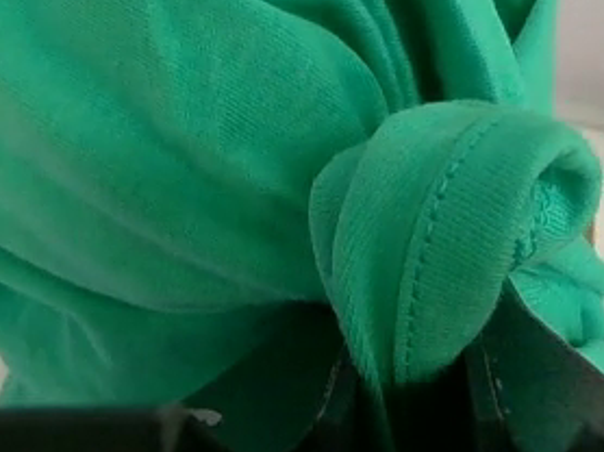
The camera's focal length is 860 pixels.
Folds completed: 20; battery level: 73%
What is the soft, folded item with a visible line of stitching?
A piece of green fabric
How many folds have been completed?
20 folds have been completed.
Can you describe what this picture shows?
A close-up of bunched green fabric with a stitched hem folded over, with dark gripper parts along the bottom edge.
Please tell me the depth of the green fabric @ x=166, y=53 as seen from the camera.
Around 10.2 centimeters
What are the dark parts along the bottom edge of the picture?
Parts of the gripper
